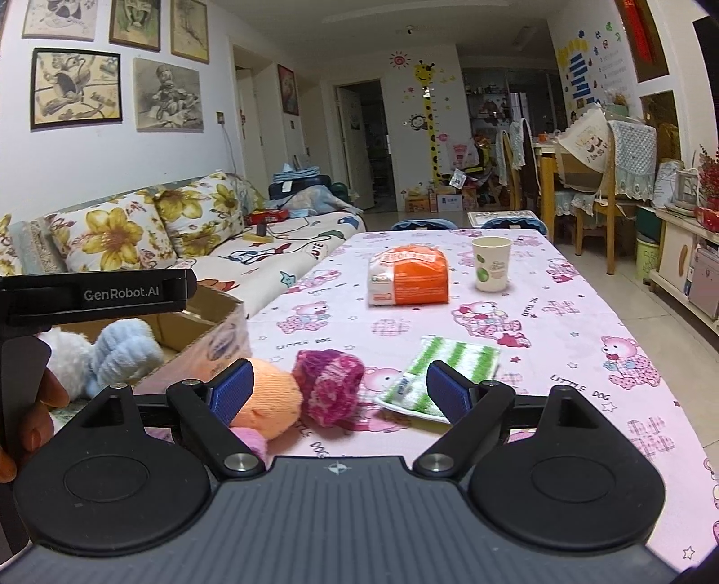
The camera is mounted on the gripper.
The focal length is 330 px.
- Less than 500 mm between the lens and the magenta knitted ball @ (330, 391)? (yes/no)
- yes
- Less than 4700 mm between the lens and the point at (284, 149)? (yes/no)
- yes
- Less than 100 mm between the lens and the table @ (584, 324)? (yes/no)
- no
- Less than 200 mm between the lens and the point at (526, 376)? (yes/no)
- no
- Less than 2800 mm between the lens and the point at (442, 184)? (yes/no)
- no
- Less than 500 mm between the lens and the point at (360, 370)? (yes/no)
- yes
